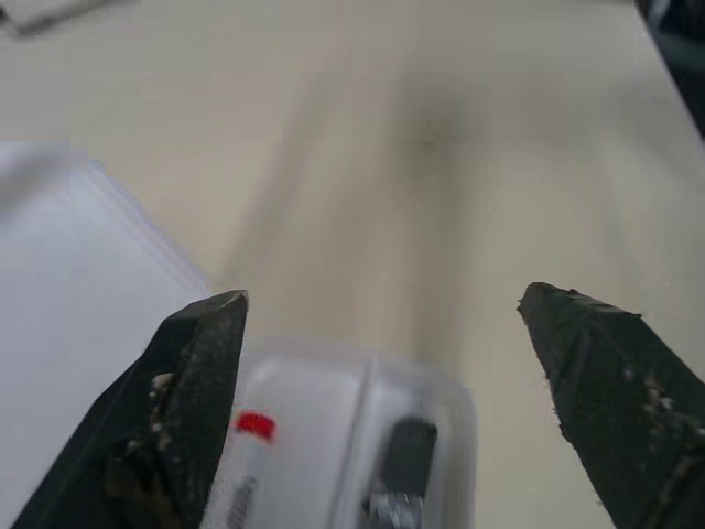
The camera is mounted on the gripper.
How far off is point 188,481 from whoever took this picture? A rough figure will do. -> 68 mm.
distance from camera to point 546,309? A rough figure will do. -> 93 mm.
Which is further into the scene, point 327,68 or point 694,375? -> Point 327,68.
